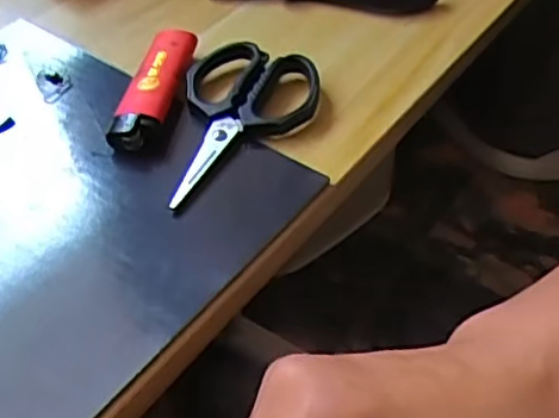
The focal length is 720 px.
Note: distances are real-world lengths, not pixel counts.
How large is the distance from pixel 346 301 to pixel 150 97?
36.81 inches

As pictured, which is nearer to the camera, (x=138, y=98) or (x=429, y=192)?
(x=138, y=98)

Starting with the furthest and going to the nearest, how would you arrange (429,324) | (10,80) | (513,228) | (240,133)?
(513,228) → (429,324) → (10,80) → (240,133)

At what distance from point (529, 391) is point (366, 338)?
96.6 centimetres

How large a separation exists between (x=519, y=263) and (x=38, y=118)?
3.750 feet

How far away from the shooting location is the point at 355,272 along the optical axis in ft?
4.090

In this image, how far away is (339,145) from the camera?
12.27 inches

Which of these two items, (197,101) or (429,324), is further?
(429,324)

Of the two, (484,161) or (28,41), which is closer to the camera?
(28,41)

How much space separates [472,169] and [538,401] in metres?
1.287

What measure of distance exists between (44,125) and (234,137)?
0.285 ft

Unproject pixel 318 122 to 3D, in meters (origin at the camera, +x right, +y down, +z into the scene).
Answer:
(0.018, -0.039, 0.321)

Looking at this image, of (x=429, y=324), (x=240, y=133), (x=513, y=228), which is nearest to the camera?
(x=240, y=133)

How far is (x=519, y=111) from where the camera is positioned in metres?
1.215

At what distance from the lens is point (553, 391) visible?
0.250 meters

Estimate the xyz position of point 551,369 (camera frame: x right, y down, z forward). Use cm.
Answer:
(9.4, 5.5, 25.4)

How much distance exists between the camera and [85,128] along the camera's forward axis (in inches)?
12.32

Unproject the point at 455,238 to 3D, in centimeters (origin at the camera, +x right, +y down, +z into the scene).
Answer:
(33.5, 5.6, 137.8)

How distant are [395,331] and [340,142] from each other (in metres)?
0.951

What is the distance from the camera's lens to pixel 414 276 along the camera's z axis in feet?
4.277

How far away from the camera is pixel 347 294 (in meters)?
1.220

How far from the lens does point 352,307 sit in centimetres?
121.3

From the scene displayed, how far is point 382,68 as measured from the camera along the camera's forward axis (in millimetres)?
346
